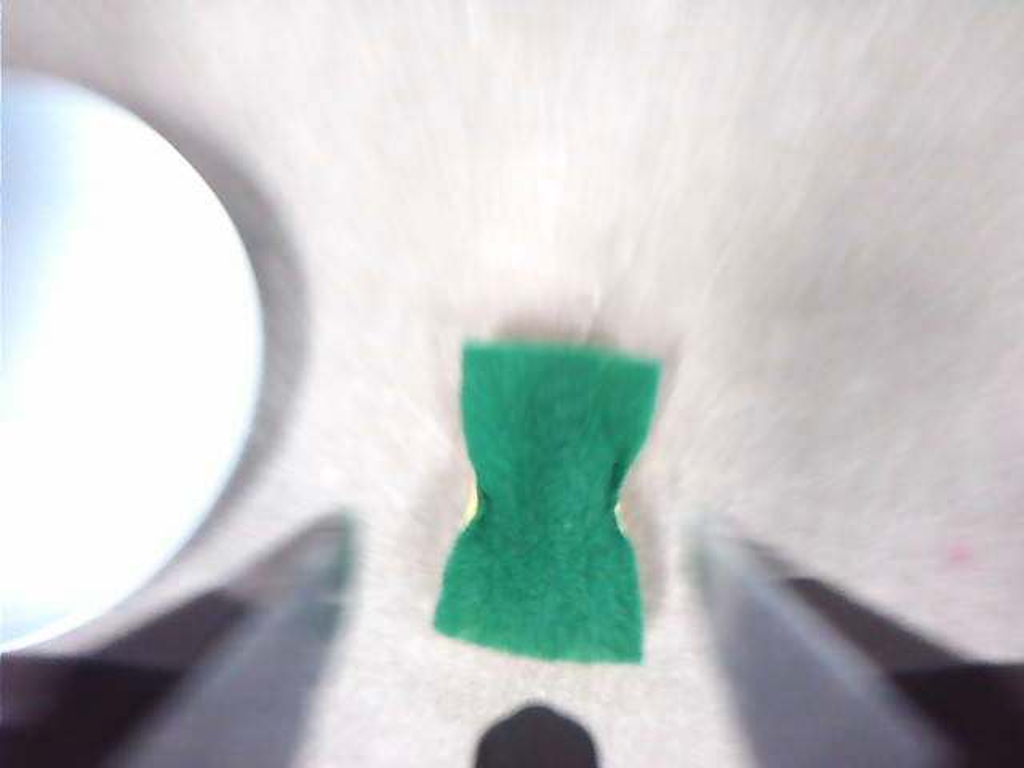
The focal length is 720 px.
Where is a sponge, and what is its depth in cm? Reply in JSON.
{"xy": [541, 583], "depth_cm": 23.7}
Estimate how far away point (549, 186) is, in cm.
28.1
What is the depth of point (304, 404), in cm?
26.9
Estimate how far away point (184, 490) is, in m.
0.259
